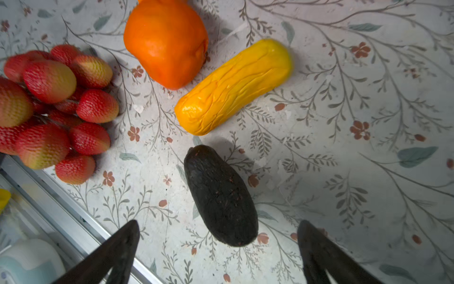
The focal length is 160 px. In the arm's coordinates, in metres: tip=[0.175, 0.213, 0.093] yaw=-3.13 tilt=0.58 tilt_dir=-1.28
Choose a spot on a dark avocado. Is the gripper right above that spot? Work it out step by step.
Dark avocado: at (221, 195)
Where the gripper would land: (225, 208)
Gap right in the picture ≈ -0.003 m
Gap up in the picture ≈ 0.009 m
Picture right, in the arm's axes = (cos(yaw), sin(yaw)) = (cos(-3.13), sin(-3.13)) = (-1.000, -0.012)
Picture up, in the arm's axes = (-sin(yaw), cos(yaw)) = (0.012, -1.000)
Move = gap right × picture right + gap up × picture up = -0.003 × (-1.000, -0.012) + 0.009 × (0.012, -1.000) = (0.003, -0.009) m
New position = tip + move = (0.175, 0.213) + (0.003, -0.009) = (0.178, 0.204) m
Distance to move = √(0.003² + (-0.009)²) = 0.009 m
Lined up (within 0.02 m)? 0.009 < 0.02, so yes
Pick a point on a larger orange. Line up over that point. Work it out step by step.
Larger orange: at (166, 36)
Where the gripper would land: (225, 208)
Gap right in the picture ≈ -0.043 m
Gap up in the picture ≈ 0.130 m
Picture right, in the arm's axes = (cos(yaw), sin(yaw)) = (cos(-3.13), sin(-3.13)) = (-1.000, -0.012)
Picture up, in the arm's axes = (-sin(yaw), cos(yaw)) = (0.012, -1.000)
Move = gap right × picture right + gap up × picture up = -0.043 × (-1.000, -0.012) + 0.130 × (0.012, -1.000) = (0.045, -0.129) m
New position = tip + move = (0.175, 0.213) + (0.045, -0.129) = (0.220, 0.084) m
Distance to move = √(0.045² + (-0.129)²) = 0.137 m
Lined up to begin with (within 0.02 m)? 0.137 ≥ 0.02, so no
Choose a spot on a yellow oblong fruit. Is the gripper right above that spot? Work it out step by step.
Yellow oblong fruit: at (259, 69)
Where the gripper would land: (225, 208)
Gap right in the picture ≈ 0.030 m
Gap up in the picture ≈ 0.109 m
Picture right, in the arm's axes = (cos(yaw), sin(yaw)) = (cos(-3.13), sin(-3.13)) = (-1.000, -0.012)
Picture up, in the arm's axes = (-sin(yaw), cos(yaw)) = (0.012, -1.000)
Move = gap right × picture right + gap up × picture up = 0.030 × (-1.000, -0.012) + 0.109 × (0.012, -1.000) = (-0.029, -0.109) m
New position = tip + move = (0.175, 0.213) + (-0.029, -0.109) = (0.146, 0.104) m
Distance to move = √((-0.029)² + (-0.109)²) = 0.113 m
Lined up (within 0.02 m)? 0.113 ≥ 0.02, so no
